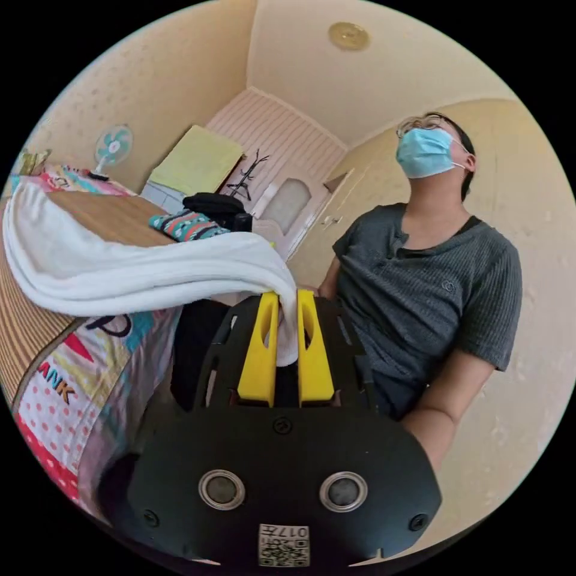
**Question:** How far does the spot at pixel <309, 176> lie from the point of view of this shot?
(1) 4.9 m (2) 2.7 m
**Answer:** 2

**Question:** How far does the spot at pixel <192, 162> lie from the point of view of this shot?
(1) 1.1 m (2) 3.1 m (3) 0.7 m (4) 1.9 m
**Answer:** 4

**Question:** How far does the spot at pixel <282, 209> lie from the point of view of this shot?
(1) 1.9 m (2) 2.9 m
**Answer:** 2

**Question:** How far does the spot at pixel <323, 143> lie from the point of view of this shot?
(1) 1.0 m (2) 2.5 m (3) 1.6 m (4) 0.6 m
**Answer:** 2

